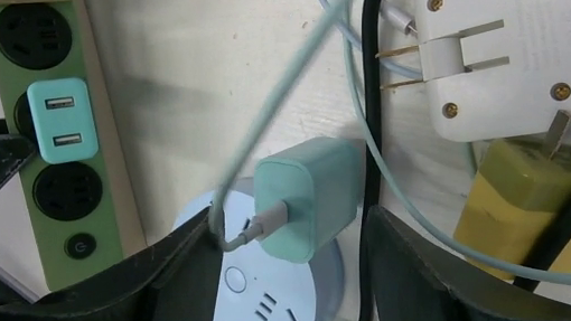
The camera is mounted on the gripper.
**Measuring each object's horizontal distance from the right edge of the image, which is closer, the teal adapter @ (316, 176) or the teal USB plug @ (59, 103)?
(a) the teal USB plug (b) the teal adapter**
(b)

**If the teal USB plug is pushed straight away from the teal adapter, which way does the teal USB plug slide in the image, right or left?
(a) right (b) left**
(b)

